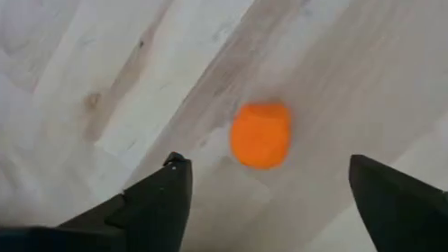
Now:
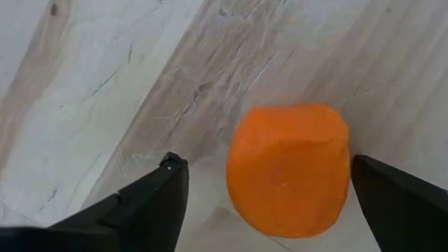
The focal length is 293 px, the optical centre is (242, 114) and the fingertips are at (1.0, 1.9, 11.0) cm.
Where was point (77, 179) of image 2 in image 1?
[146, 137]
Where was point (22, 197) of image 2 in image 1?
[114, 146]
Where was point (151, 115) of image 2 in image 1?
[191, 103]
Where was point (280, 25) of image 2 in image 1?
[262, 60]
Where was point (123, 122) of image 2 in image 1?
[175, 106]
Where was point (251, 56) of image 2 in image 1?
[247, 75]
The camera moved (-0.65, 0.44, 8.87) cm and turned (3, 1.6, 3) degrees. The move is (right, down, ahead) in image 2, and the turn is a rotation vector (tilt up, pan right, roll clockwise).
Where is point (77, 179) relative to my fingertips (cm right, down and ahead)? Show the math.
Match in image 1: (146, 137)
Lens distortion: small
With the camera's turn undone = (146, 137) rotated by (-3, -1.6, -3) degrees = (138, 158)
Disparity in x = 138 - 77 = 61 px
Pixels from centre = 138 - 242 = -104 px
Depth = (focal length · move right - pixels from centre · move ahead) / disparity = (293 · (-0.65) - (-104) · 8.87) / 61 = (-190.45 - (-922.48)) / 61 = 732.03 / 61 = 12.0 cm
Right of the camera = (x - centre x) · depth / focal length = (77 - 242) · 12.0 / 293 = -6.8 cm
Down from the camera = (y - centre y) · depth / focal length = (179 - 114) · 12.0 / 293 = 2.7 cm
From the fingertips = (right, down, depth) - fingertips = (-6.8, 2.7, 12.0) - (1.0, 1.9, 11.0) = (-7.8, 0.8, 1.0) cm
If I closed now, would that point be between the fingertips? no
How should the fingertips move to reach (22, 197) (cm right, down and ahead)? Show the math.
Match in image 1: (114, 146)
Lens distortion: small
With the camera's turn undone = (114, 146) rotated by (-3, -1.6, -3) degrees = (105, 169)
Disparity in x = 105 - 22 = 83 px
Pixels from centre = 105 - 242 = -137 px
Depth = (focal length · move right - pixels from centre · move ahead) / disparity = (293 · (-0.65) - (-137) · 8.87) / 83 = (-190.45 - (-1215.19)) / 83 = 1024.74 / 83 = 12.3 cm
Right of the camera ≈ -9.4 cm
Down from the camera ≈ 3.6 cm
From the fingertips = (right, down, depth) - fingertips = (-9.4, 3.6, 12.3) - (1.0, 1.9, 11.0) = (-10.4, 1.7, 1.3) cm
If I closed now, would that point be between the fingertips? no
